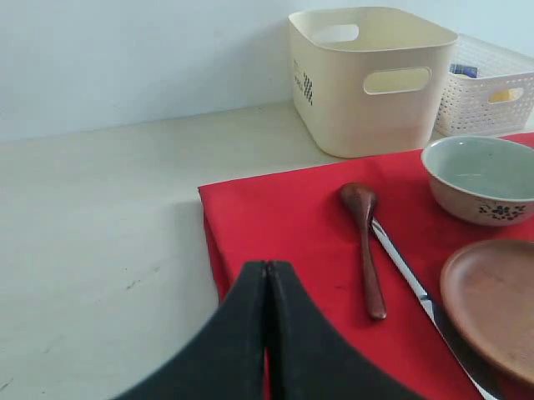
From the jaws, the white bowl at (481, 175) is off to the right as seen in the photo.
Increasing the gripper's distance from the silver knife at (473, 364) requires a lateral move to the left.
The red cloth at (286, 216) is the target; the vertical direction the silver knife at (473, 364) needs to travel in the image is up.
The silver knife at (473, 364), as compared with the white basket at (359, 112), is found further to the right in the image.
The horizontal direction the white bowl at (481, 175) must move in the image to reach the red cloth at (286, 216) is left.
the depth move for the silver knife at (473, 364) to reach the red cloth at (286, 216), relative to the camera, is farther
